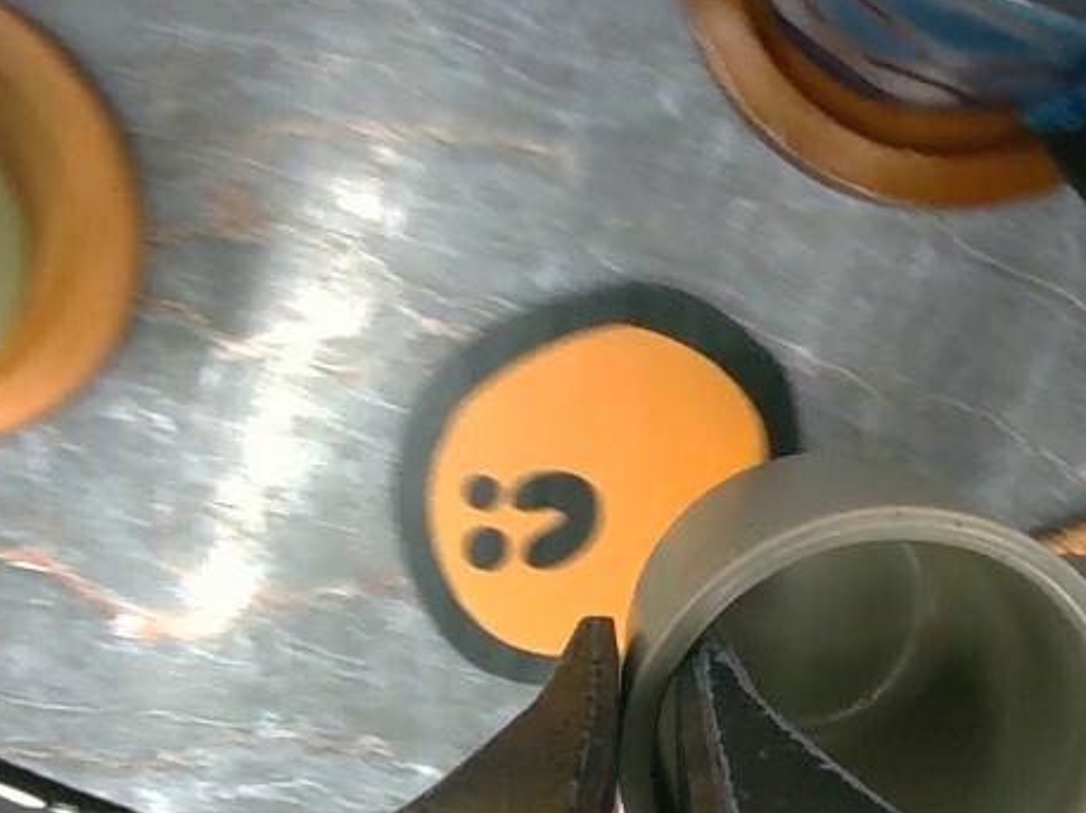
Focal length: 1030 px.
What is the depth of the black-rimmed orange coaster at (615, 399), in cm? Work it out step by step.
Real size ≈ 8.9 cm
Edge pixels: (428, 608), (715, 309)
Size in pixels = √((715 - 428)² + (608 - 309)²) = 414 px
Distance from the camera = focal length · real size / size in pixels = 1030 · 8.9 / 414 = 22.1 cm
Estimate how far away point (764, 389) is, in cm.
21.4
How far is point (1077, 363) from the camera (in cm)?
21.5
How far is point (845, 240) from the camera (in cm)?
20.9
